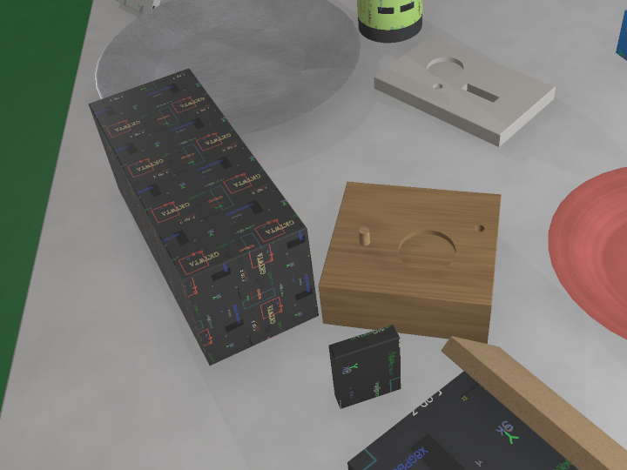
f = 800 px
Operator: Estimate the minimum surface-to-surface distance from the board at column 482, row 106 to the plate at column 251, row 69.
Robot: ~2 cm.
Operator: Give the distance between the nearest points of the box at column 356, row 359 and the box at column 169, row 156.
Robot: ~6 cm.
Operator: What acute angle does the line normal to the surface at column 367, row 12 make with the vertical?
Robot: ~90°.
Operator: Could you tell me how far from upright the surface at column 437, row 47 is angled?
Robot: ~90°.
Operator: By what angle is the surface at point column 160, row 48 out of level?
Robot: ~17°.
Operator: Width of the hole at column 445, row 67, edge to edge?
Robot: ~3 cm.
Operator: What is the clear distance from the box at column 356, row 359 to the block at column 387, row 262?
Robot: ~4 cm.
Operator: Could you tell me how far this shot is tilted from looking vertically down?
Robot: ~44°.
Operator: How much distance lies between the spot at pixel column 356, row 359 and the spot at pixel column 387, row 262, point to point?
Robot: ~9 cm.
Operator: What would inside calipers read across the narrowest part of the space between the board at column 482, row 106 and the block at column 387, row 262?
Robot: ~10 cm.
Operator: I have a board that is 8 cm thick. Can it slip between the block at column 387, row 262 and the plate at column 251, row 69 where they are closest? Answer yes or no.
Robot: Yes.
